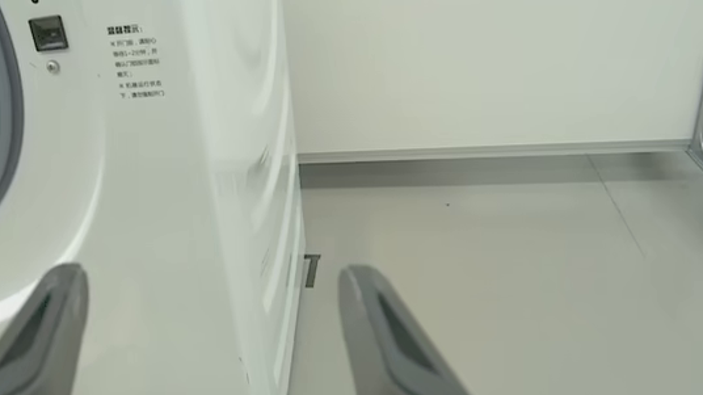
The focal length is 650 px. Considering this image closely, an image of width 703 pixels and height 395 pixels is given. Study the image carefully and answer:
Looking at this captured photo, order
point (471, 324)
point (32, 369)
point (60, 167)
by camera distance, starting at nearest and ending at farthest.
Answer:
point (32, 369) < point (60, 167) < point (471, 324)

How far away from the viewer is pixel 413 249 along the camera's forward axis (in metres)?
1.019

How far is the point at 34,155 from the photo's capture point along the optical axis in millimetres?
431

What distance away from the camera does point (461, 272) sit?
96.6cm

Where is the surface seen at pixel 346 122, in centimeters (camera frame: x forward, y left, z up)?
(108.6, 1.3, 12.0)

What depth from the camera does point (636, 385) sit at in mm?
770

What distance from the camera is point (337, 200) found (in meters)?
1.165

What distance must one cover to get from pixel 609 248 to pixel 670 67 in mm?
266

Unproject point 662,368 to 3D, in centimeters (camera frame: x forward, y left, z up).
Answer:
(79.3, -33.5, -19.0)

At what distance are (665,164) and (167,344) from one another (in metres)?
0.981

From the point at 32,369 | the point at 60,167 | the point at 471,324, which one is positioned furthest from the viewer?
the point at 471,324

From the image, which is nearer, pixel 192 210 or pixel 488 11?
pixel 192 210

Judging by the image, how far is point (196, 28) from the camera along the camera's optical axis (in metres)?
0.389

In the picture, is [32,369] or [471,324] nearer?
[32,369]

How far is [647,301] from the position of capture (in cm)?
90.0

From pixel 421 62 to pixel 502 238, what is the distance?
0.939ft

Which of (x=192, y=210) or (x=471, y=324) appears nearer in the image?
(x=192, y=210)

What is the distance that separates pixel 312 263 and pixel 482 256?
9.44 inches

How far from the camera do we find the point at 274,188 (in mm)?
649

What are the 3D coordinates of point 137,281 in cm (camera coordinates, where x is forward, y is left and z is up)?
(46.3, 15.9, -6.0)

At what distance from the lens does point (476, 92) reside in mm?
1063

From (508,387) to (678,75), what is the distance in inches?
21.45

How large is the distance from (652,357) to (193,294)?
0.571 meters
